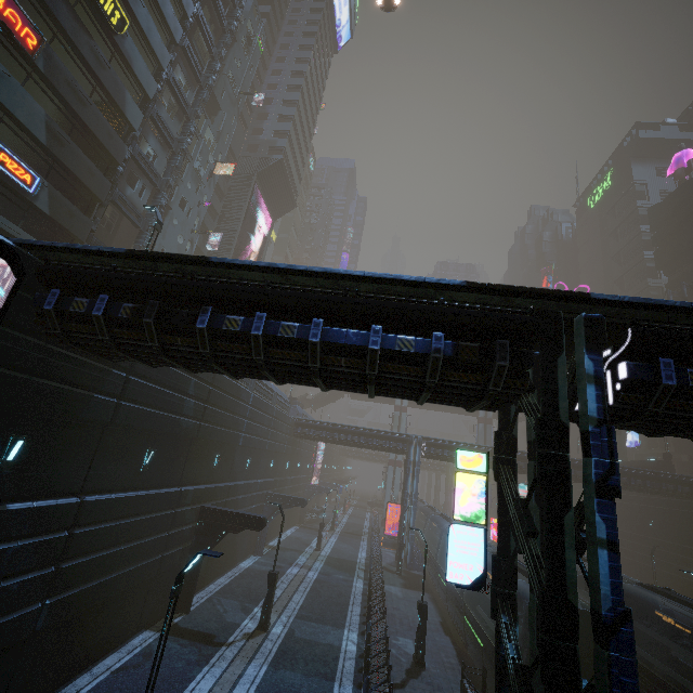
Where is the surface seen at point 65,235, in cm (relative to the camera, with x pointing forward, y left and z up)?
(1983, 1608, 635)

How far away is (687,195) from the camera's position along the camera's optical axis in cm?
5153

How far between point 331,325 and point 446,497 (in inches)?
3267

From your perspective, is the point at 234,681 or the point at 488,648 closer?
the point at 234,681

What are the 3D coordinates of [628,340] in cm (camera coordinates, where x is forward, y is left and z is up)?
(711, -578, 12)

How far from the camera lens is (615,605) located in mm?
5750

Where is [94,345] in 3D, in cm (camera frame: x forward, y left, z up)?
(940, 683, 1)

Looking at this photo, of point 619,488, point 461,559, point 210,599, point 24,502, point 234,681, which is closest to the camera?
point 619,488

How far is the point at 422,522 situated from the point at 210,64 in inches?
2026

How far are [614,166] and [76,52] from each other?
326ft

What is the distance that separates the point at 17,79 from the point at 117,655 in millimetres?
25800

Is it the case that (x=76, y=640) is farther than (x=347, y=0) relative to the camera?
No

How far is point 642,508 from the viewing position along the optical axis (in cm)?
3888

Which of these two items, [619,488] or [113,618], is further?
[113,618]

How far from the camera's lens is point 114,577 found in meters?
12.9

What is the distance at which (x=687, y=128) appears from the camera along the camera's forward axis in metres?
71.6

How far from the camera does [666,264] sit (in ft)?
178

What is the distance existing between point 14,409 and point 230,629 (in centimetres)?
1447

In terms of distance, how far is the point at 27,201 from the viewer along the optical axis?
17516mm

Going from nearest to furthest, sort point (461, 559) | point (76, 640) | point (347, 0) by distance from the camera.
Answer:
point (461, 559), point (76, 640), point (347, 0)

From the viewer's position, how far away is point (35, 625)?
10.1 meters

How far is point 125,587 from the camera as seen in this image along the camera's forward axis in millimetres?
13523

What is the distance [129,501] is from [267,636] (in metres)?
9.75
